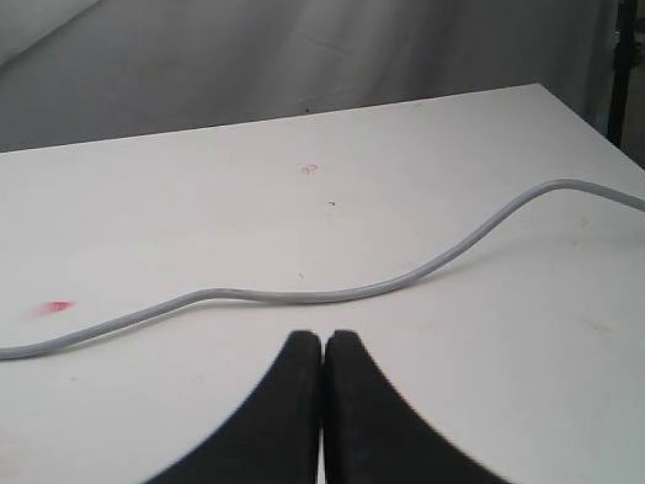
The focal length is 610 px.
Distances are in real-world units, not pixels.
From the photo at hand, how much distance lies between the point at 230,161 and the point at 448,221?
233 mm

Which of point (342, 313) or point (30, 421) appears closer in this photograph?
point (30, 421)

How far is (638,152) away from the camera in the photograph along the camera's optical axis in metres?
2.149

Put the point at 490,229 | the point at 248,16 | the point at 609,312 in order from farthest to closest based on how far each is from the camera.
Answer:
the point at 248,16, the point at 490,229, the point at 609,312

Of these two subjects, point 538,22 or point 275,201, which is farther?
point 538,22

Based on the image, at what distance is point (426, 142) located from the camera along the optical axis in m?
0.600

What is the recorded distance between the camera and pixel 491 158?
561 millimetres

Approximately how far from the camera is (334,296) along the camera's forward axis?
415 millimetres

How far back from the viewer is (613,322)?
37.8cm

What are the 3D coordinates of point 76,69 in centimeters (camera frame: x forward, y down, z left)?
(89.9, -25.6, 36.4)

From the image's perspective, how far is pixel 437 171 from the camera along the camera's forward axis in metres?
0.549

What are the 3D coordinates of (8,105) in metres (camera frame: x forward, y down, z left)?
(0.907, -0.204, 0.470)

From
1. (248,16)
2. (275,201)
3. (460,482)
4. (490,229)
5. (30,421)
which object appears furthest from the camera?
(248,16)

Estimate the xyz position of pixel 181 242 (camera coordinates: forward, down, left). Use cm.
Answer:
(48.9, 0.0, 11.4)

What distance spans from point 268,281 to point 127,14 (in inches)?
24.09

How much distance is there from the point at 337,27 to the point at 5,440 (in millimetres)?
768

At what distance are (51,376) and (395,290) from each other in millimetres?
228

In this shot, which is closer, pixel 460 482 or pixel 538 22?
pixel 460 482

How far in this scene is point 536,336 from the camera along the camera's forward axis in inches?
14.64

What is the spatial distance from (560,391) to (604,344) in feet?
0.161

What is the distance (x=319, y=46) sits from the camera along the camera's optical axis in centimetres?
94.6

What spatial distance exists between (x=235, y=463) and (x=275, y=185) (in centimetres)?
49.0

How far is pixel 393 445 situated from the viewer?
76mm
